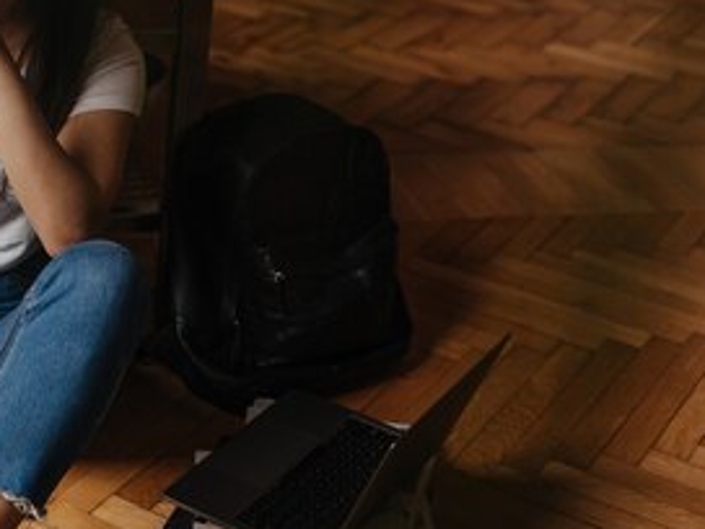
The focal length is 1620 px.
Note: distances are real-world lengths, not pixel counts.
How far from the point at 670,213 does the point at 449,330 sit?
55 cm

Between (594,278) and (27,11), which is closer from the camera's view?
(27,11)

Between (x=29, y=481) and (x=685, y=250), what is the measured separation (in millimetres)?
1280

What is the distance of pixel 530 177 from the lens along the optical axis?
263 cm

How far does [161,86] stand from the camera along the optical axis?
6.52 feet

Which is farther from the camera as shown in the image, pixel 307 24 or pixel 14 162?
pixel 307 24

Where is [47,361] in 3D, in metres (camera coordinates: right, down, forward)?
(-0.29, 0.09, 1.51)

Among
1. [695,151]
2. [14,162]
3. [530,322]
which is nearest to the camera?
[14,162]

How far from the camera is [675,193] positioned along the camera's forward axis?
8.61 feet

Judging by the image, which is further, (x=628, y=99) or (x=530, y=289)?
(x=628, y=99)

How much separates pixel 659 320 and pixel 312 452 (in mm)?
679

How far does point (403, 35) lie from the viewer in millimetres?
3189

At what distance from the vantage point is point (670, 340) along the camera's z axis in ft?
7.18

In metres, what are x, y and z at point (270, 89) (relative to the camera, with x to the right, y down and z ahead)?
(-0.14, -0.30, 2.81)

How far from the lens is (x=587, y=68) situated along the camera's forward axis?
3.11m

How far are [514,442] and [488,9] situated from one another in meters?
1.63

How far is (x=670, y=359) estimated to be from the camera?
2.14 metres

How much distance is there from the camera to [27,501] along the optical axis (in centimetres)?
145

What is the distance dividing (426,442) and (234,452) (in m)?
0.22

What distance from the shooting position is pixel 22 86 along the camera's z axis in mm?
1542

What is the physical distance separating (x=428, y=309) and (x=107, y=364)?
758mm

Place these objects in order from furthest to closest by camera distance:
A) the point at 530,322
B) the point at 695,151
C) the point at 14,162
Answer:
the point at 695,151 → the point at 530,322 → the point at 14,162

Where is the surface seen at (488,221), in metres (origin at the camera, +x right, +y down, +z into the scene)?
(0.20, -0.06, 2.47)
